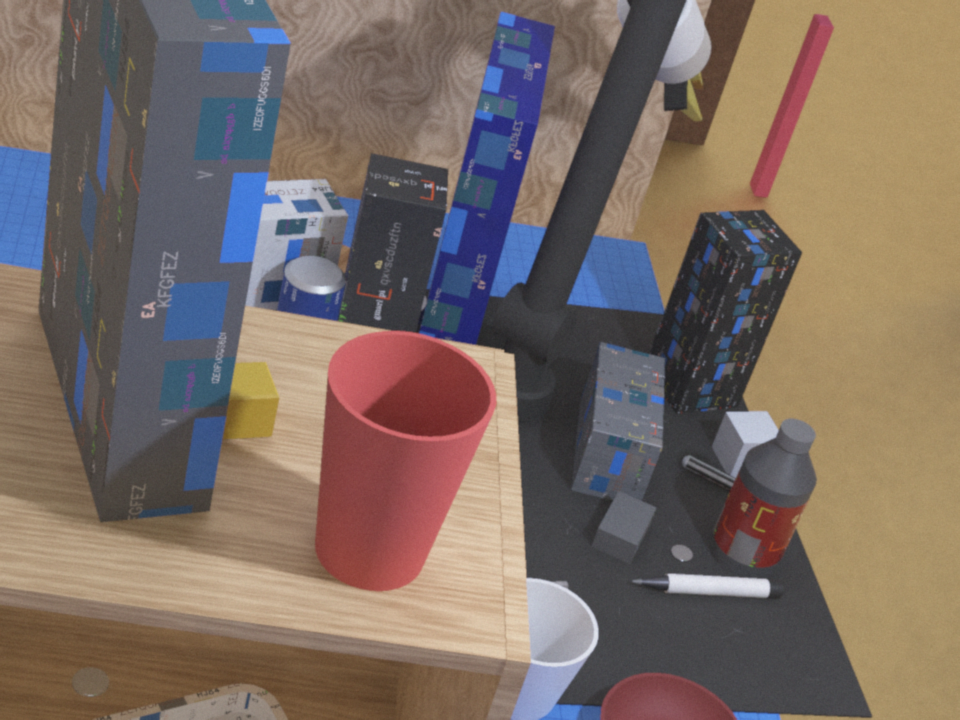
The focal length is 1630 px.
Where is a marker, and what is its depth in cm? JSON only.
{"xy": [715, 585], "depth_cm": 137.2}
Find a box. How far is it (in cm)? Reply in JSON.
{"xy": [394, 243], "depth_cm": 137.4}
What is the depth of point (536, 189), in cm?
186.6
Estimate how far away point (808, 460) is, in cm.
135.7
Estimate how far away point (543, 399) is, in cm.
149.8
